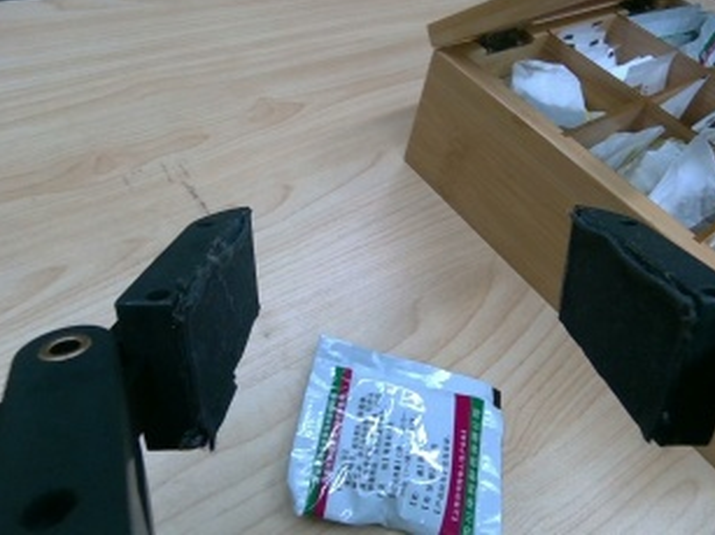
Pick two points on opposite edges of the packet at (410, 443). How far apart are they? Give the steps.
Physical size ≈ 7.8 cm
Opposite edges: (299, 423), (498, 459)
Apparent size = √((498 - 299)² + (459 - 423)²) = 202 px
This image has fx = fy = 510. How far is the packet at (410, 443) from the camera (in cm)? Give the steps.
Distance from the camera = focal length × physical size / apparent size = 510 × 7.8 / 202 = 19.7 cm
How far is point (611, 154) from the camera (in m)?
0.23
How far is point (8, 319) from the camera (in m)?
0.20
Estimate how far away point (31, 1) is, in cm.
34.7
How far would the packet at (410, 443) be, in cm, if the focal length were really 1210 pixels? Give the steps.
Distance from the camera = focal length × physical size / apparent size = 1210 × 7.8 / 202 = 46.7 cm
